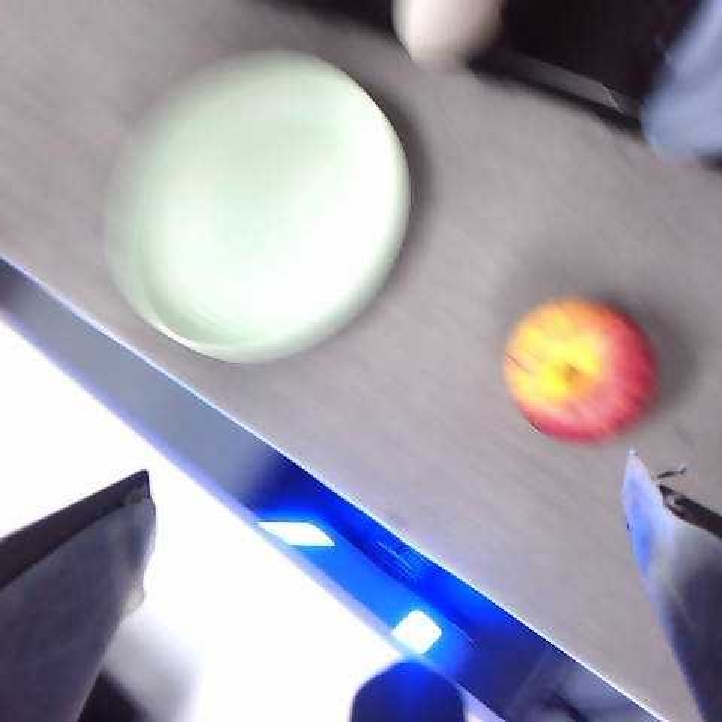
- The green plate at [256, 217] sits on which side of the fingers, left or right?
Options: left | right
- left
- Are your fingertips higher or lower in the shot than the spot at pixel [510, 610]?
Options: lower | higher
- higher
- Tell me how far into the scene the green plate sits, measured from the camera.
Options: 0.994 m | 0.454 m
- 0.454 m
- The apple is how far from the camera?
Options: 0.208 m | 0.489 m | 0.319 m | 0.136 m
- 0.319 m
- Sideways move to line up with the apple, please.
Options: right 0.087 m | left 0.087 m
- right 0.087 m
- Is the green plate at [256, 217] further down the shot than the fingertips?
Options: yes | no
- no
